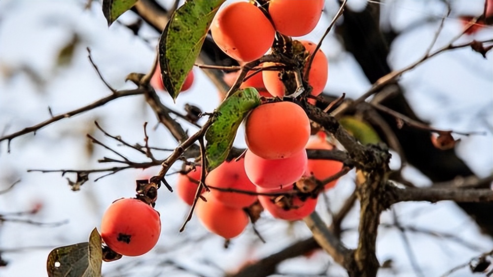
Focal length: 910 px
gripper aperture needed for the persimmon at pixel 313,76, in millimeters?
About 62 millimeters across.
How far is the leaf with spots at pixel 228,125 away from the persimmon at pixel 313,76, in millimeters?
Somewhere around 148 millimeters.
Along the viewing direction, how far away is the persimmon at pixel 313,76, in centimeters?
I'd estimate 84.8 centimeters.
